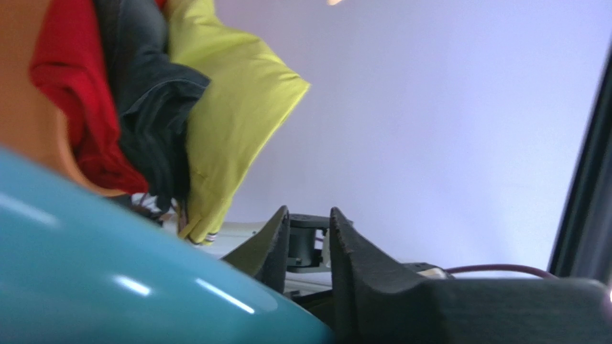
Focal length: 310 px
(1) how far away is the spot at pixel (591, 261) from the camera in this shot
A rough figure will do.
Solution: approximately 0.66 m
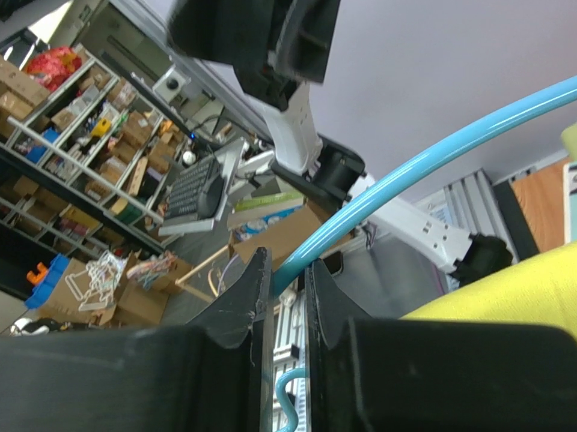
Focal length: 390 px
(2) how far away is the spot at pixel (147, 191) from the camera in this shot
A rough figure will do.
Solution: approximately 4.77 m
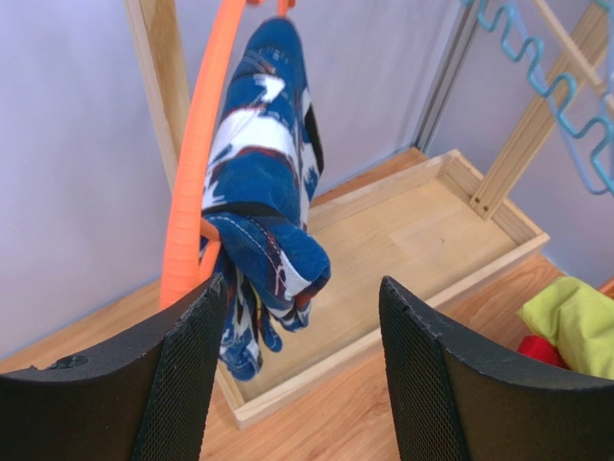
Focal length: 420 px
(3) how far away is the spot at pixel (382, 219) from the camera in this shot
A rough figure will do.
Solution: approximately 0.74 m
